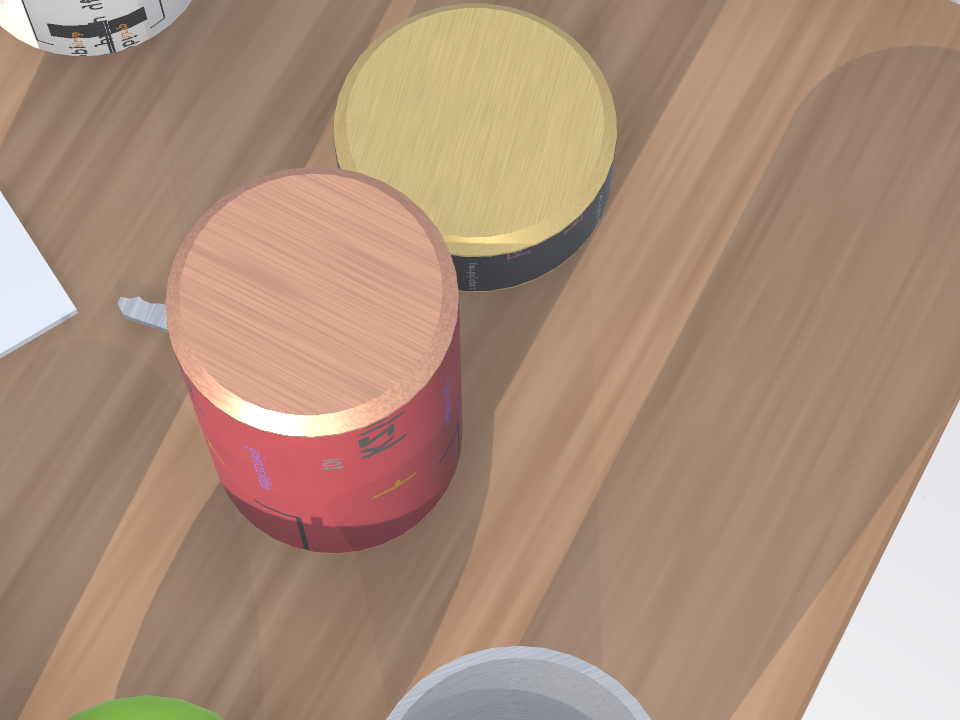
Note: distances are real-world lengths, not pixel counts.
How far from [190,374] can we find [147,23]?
182 millimetres

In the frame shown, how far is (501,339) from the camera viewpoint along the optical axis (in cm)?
65.4

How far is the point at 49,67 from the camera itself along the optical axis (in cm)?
68.8

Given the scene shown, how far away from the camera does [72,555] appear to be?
24.75 inches

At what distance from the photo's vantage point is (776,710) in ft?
2.007

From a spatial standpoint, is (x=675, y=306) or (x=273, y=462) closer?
(x=273, y=462)

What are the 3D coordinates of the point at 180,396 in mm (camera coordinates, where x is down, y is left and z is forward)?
(11, 90, 647)

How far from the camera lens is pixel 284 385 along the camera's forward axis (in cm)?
53.0

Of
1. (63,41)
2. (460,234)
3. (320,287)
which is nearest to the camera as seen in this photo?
(320,287)

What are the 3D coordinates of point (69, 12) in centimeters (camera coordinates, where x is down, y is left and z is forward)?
(-10.6, 12.5, 65.8)

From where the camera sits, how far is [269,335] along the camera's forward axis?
1.756 feet

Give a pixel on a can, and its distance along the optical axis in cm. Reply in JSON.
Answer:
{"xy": [322, 355], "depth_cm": 53.3}

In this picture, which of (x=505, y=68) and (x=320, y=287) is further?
(x=505, y=68)

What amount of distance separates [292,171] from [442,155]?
0.300 ft

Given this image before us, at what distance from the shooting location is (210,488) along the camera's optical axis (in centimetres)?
63.6

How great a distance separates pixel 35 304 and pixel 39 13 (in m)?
0.090

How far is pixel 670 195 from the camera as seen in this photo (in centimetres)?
67.1

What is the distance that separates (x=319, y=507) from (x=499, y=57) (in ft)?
0.508
